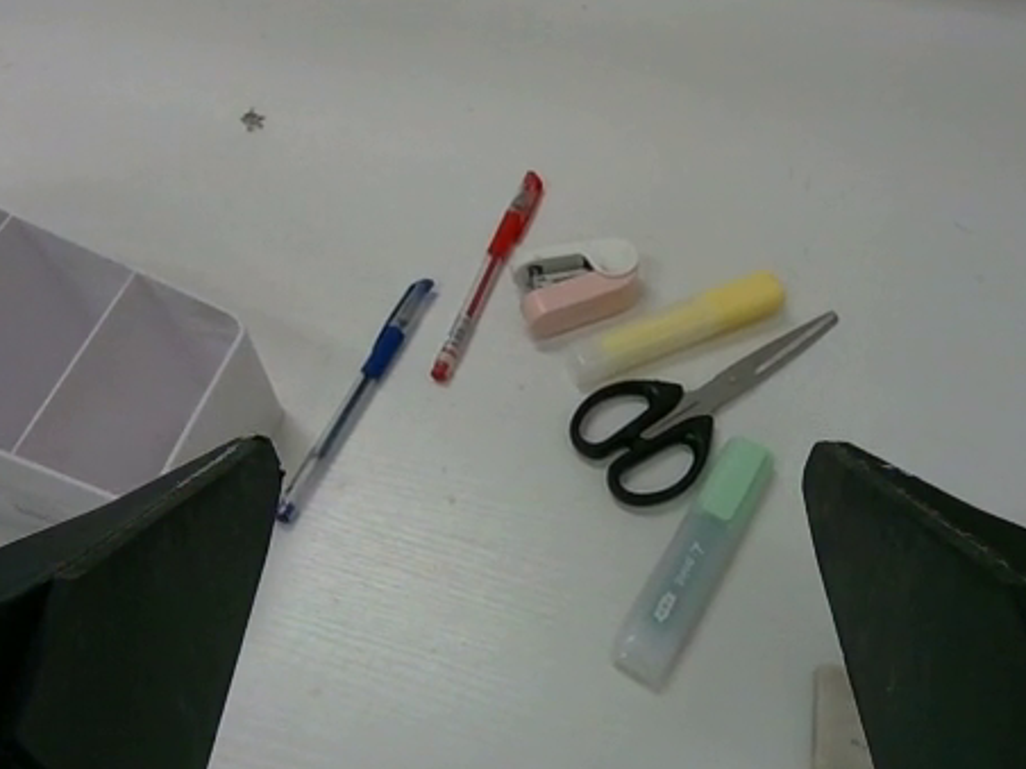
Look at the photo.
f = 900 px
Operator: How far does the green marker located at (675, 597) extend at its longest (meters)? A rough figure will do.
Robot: roughly 0.12m
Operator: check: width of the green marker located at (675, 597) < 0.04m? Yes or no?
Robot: yes
